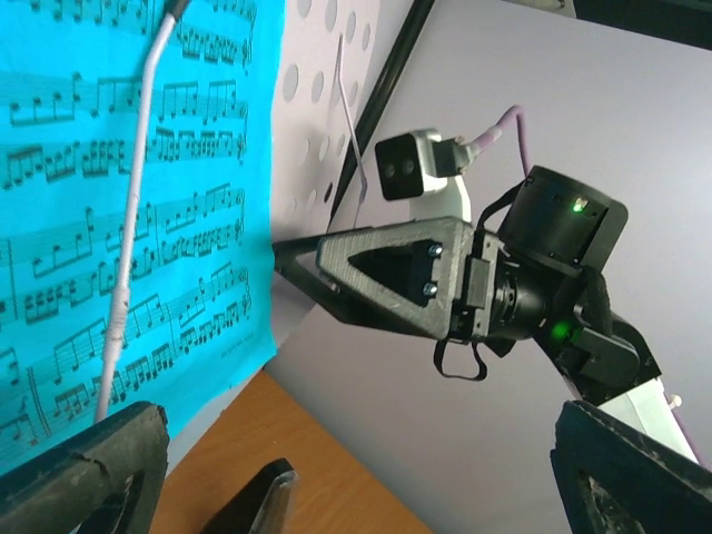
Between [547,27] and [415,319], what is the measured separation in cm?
77.1

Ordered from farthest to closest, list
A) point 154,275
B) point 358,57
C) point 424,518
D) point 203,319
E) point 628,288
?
point 424,518, point 628,288, point 358,57, point 203,319, point 154,275

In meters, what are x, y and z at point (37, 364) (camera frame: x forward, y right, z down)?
(0.124, -0.091, 0.028)

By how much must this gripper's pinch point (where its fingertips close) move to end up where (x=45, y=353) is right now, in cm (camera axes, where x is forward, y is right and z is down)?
(3.1, -9.1, -1.0)

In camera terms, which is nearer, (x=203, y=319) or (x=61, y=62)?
(x=61, y=62)

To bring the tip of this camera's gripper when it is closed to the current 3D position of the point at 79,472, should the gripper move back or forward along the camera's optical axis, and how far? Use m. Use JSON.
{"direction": "back", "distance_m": 0.028}

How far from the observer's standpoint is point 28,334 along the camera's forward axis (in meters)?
0.120

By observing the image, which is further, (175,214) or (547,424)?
(547,424)

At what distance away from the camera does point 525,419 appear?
0.789 metres

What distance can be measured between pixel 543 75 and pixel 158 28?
797mm

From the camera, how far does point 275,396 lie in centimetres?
100.4

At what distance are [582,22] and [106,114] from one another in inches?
33.59

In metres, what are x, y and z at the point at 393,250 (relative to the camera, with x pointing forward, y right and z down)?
(0.260, 0.024, -0.010)

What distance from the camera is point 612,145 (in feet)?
2.345

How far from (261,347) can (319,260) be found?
7.2cm

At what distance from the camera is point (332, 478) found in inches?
33.58

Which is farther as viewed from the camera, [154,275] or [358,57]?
[358,57]

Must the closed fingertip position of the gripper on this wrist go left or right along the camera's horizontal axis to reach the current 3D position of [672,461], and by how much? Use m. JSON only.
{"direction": "right", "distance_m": 0.046}

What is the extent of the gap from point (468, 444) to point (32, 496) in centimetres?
88.8

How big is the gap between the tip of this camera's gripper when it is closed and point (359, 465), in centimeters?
91.1

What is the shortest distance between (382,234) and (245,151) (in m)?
0.077

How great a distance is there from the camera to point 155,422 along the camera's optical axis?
0.090 meters

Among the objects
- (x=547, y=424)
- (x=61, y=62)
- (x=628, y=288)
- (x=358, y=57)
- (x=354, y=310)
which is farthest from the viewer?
(x=547, y=424)

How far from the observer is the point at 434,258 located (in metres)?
0.227

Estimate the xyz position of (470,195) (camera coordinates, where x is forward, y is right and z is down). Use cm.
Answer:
(82.7, 22.4, -13.9)

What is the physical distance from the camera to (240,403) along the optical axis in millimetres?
931

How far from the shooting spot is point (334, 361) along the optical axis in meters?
1.022
